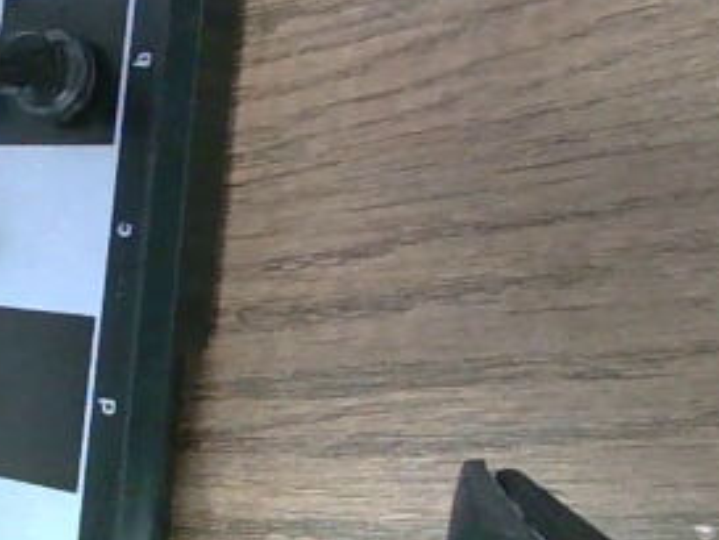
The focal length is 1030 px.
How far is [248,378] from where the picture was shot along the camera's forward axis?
0.627 feet

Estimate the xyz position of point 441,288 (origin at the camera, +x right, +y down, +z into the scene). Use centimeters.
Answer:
(1.3, 0.3, 18.0)

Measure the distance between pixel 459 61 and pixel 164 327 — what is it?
69 millimetres

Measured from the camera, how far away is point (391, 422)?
0.595ft

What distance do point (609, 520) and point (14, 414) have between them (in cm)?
10.3

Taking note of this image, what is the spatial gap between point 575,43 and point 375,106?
3.5 centimetres

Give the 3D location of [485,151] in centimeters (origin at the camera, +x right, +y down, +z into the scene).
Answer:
(2.1, -2.0, 17.9)

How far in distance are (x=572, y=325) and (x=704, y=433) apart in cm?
2.4

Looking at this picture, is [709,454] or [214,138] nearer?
[709,454]

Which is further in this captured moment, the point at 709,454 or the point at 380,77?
the point at 380,77

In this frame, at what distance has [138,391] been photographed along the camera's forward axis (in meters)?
0.18

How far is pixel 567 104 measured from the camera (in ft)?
0.57

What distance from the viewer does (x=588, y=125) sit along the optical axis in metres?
0.17

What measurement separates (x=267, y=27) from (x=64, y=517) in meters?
0.10

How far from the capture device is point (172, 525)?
0.636 ft

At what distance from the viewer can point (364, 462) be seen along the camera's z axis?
18.2 centimetres

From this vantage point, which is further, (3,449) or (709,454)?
(3,449)

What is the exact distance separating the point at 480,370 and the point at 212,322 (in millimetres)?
50

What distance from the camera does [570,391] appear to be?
0.564 feet

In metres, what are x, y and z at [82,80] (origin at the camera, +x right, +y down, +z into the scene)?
(-0.051, -0.035, 0.184)

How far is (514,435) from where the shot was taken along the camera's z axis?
17.4 centimetres
